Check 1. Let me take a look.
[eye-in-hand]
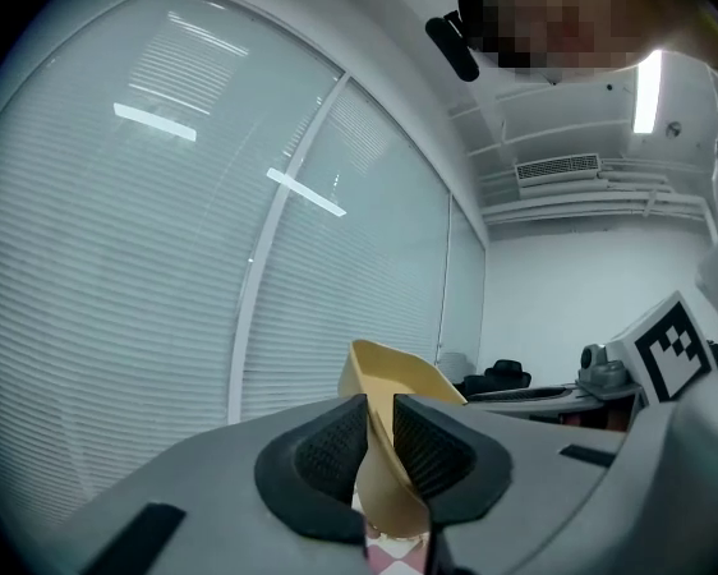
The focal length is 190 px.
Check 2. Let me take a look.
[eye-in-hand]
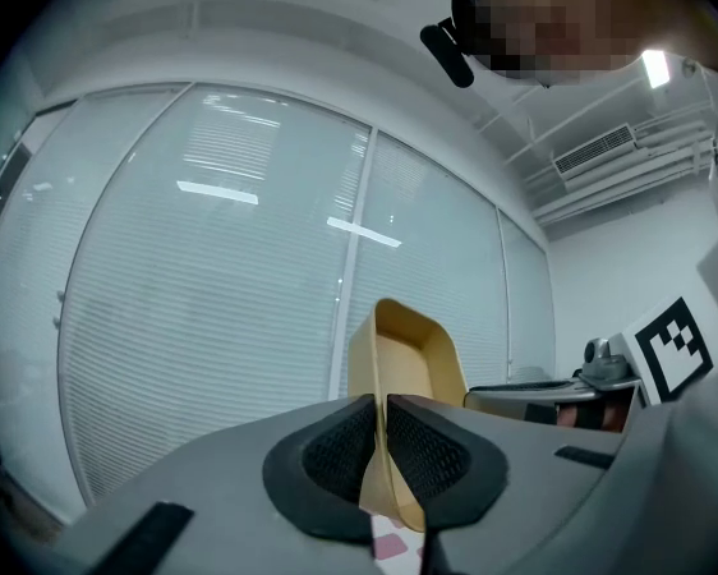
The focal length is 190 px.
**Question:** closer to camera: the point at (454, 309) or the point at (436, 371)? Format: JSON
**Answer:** {"result": "point at (436, 371)"}

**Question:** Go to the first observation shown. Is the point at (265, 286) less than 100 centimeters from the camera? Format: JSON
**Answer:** {"result": true}

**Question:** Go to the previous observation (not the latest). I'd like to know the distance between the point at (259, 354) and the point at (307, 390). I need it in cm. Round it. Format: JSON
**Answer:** {"result_cm": 20}

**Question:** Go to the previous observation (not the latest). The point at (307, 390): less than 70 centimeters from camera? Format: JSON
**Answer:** {"result": true}

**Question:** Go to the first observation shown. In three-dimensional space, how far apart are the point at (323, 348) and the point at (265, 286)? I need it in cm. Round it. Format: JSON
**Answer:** {"result_cm": 27}

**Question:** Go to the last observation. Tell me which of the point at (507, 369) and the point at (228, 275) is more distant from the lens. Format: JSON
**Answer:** {"result": "point at (507, 369)"}

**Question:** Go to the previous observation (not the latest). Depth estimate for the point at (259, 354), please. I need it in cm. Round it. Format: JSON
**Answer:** {"result_cm": 48}

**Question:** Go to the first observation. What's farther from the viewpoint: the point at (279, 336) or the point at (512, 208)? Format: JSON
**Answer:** {"result": "point at (512, 208)"}

